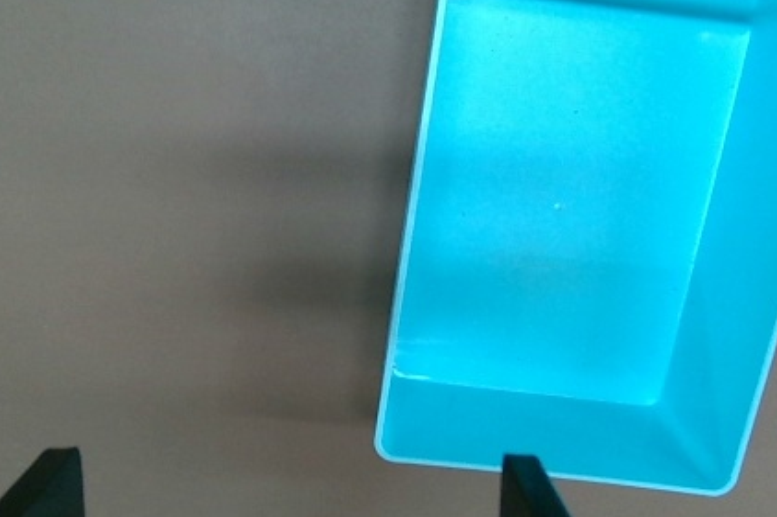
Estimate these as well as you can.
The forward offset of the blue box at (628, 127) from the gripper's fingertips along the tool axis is 355mm.
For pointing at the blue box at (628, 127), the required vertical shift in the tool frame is up.
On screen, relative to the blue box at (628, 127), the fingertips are lower.
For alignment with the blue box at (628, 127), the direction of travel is right.
